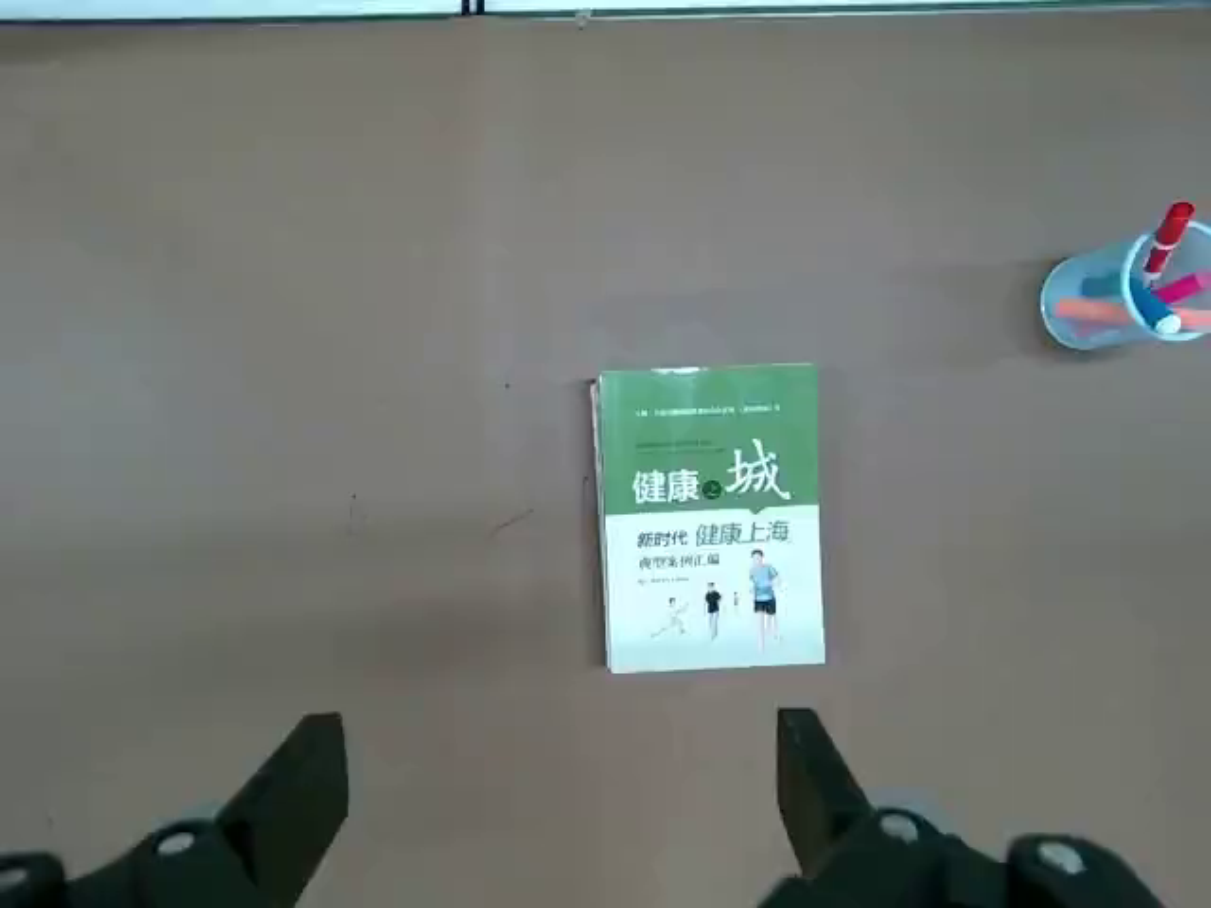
Along the viewing direction, how far away is the book at x=708, y=453? In cm, please. Answer in JSON.
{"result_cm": 57.6}

How wide does the book at x=708, y=453 measure? In cm, please. Answer in JSON.
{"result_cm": 17.4}

